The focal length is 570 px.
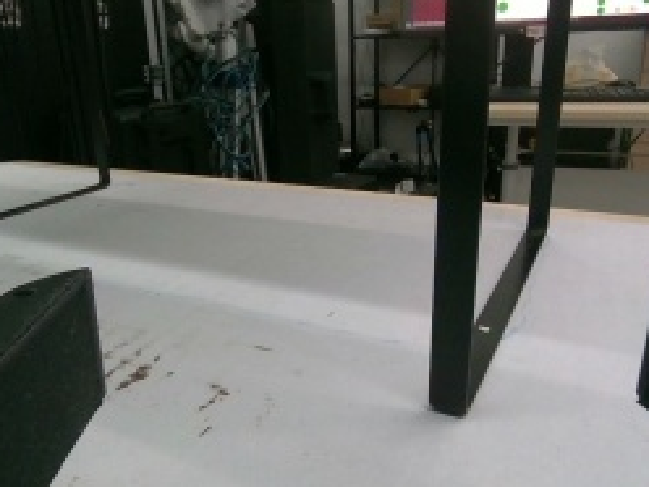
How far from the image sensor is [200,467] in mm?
158

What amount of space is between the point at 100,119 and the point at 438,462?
43.0 centimetres

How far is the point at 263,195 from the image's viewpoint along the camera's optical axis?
44.6cm

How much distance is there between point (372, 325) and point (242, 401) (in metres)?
0.070

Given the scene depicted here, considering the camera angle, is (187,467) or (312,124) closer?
(187,467)

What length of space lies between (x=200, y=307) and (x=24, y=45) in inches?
58.18

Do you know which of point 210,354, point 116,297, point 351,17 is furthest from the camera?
point 351,17

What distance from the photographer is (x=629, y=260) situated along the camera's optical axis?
293 mm

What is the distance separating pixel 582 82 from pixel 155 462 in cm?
165.0

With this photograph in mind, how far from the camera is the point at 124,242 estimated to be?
1.138 ft

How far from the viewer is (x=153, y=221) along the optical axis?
1.277 feet

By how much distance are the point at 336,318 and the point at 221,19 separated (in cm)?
241.5

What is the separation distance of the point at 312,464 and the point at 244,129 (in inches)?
92.87

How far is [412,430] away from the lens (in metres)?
0.170

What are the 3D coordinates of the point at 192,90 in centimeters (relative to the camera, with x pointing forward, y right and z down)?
(238.5, -55.4, -64.0)

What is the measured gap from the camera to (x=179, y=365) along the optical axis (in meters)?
0.210

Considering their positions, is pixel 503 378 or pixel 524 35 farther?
pixel 524 35

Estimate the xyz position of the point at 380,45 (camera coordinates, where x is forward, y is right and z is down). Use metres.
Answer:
(3.222, 0.315, -1.109)

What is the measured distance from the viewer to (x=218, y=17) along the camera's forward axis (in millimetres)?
2387

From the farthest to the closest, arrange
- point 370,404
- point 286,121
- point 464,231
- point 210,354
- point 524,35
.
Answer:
point 286,121, point 524,35, point 210,354, point 370,404, point 464,231

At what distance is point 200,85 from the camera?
7.776 ft

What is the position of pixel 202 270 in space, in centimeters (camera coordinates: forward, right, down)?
(29.9, -6.4, 1.5)

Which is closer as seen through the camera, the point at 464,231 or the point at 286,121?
the point at 464,231
